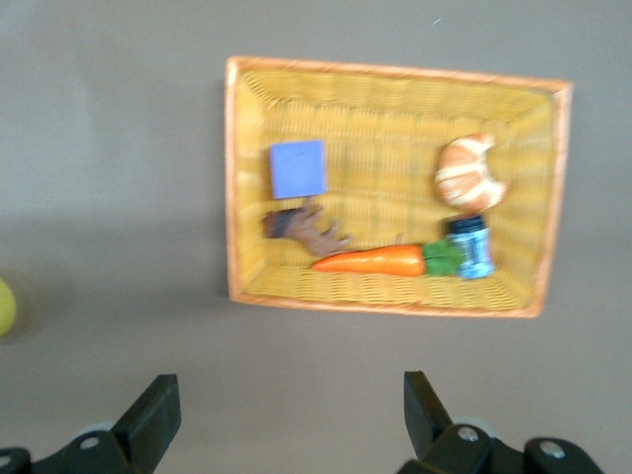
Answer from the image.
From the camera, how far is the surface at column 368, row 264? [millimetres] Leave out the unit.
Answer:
495
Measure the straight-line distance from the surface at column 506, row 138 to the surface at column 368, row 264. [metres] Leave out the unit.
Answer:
0.244
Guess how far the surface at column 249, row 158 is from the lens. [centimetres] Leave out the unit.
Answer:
46.2
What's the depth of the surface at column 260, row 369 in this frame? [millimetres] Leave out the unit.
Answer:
547
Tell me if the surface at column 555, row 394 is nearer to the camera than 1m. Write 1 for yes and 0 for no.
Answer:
1
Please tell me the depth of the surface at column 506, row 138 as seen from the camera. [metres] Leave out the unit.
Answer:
0.495
